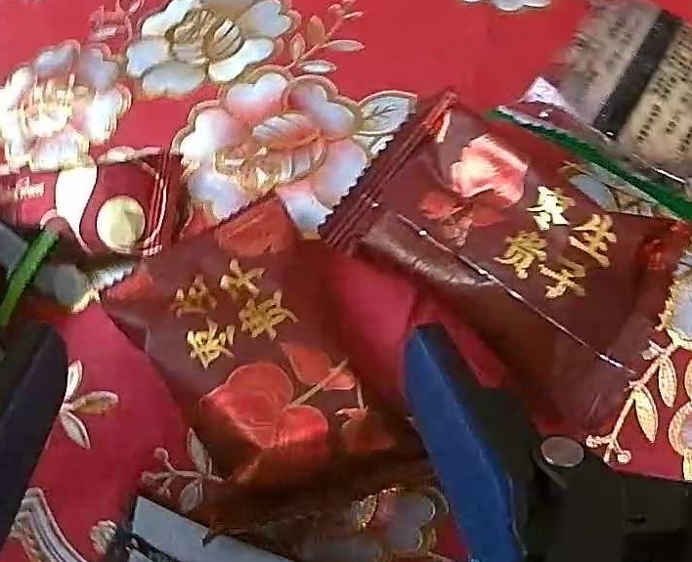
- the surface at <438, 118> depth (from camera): 14 cm.
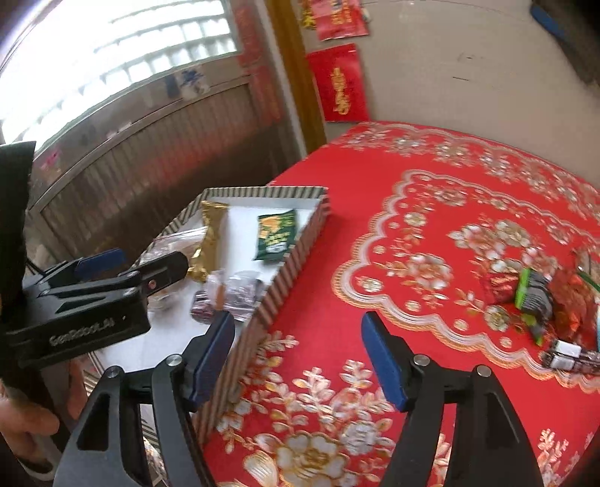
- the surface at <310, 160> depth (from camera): 44 cm.
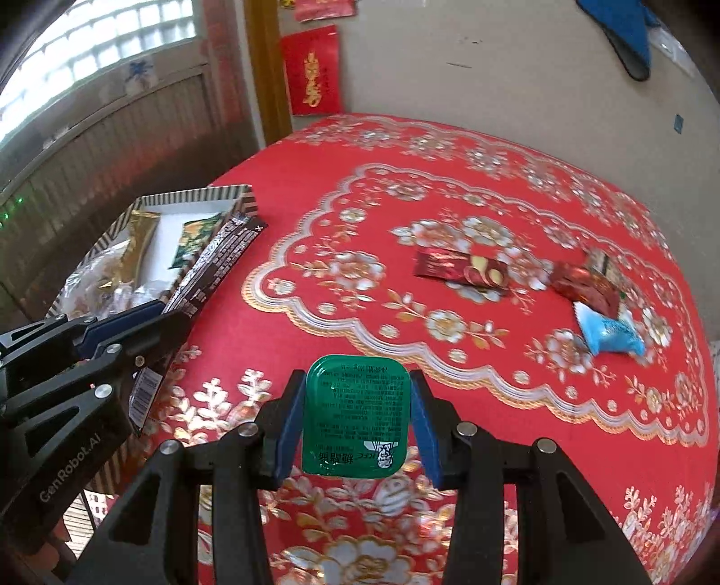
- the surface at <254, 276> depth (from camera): 23 cm.
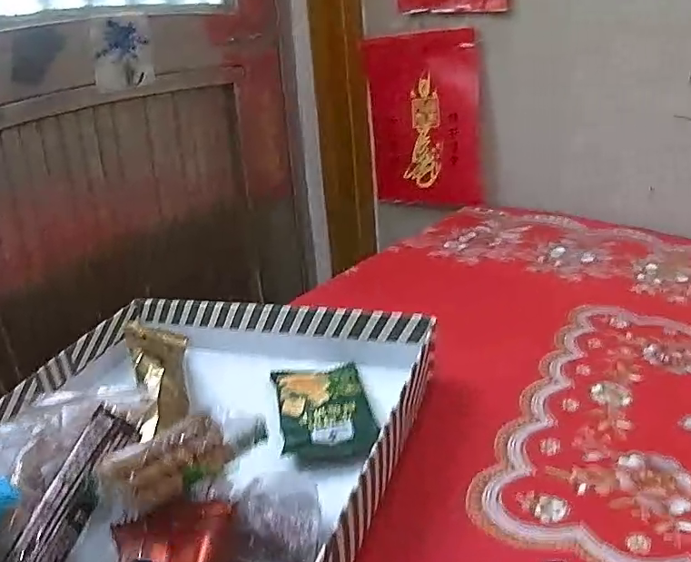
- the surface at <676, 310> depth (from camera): 42 cm.
